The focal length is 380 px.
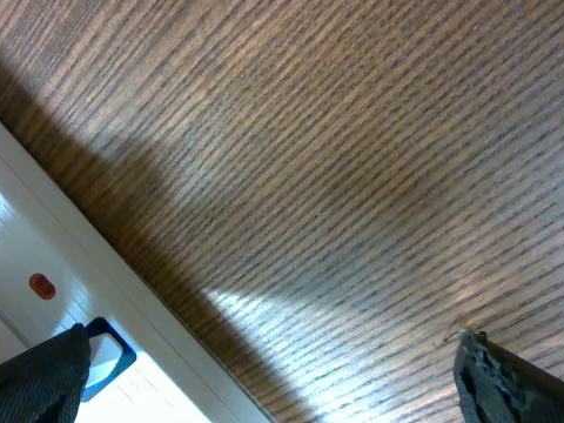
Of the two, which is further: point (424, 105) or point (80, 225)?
point (80, 225)

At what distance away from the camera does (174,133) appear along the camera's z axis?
0.098 m

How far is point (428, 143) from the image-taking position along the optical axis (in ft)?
0.277

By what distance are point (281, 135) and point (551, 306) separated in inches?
2.89

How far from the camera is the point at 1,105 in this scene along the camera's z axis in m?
0.106

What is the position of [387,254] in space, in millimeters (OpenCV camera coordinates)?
(26, 10, 93)

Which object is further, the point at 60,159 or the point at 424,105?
the point at 60,159

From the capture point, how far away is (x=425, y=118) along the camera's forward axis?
83 mm

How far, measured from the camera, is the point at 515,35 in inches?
2.93

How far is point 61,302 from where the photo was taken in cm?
9.6

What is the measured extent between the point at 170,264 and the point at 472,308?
0.080 meters

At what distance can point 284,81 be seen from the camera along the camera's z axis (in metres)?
0.088

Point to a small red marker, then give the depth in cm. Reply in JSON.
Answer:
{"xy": [40, 283], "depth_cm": 9.6}

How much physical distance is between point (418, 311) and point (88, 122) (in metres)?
0.100

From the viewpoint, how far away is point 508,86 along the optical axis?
0.077 m

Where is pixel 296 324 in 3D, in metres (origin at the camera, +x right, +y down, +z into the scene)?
(0.004, 0.031, 0.105)

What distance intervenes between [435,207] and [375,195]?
0.54 inches
